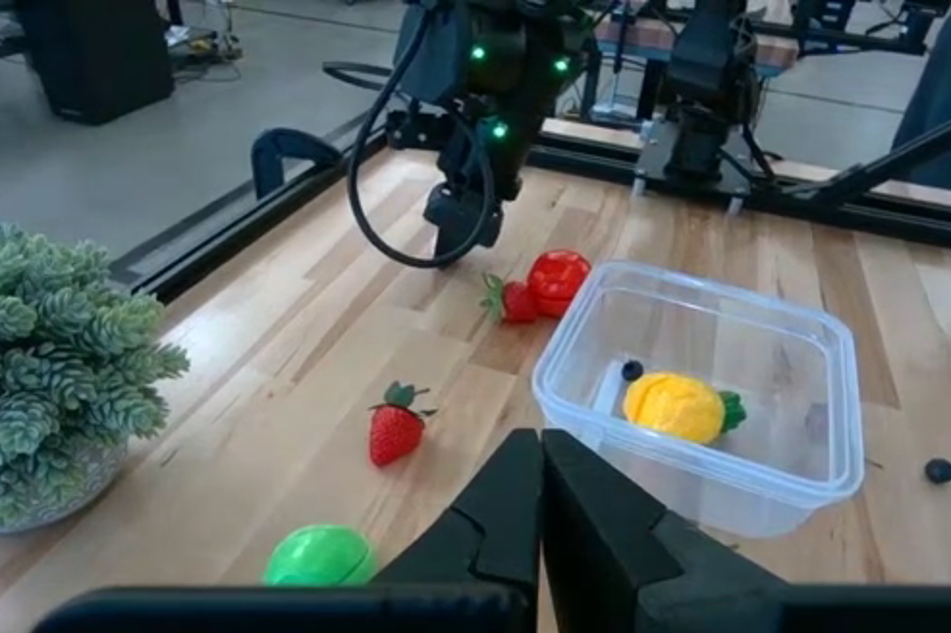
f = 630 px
in the frame, does the red tomato located at <562, 269> sit left or right of the bushy grey-green plant? Answer: right
would sliding the strawberry located at <396, 433> to the right take it further from the gripper? Answer: no
Measured directly from the gripper's fingertips, is the tiny dark berry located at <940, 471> more than 20 centimeters away? Answer: yes
relative to the camera, is the tiny dark berry farther or closer than the bushy grey-green plant? Answer: farther
The bushy grey-green plant is where the red tomato located at <562, 269> needs to go. Does it have to move closer to the camera or farther from the camera? Answer: closer
As seen in the frame, should the tiny dark berry be carried up or down to reach the bushy grey-green plant? Answer: up
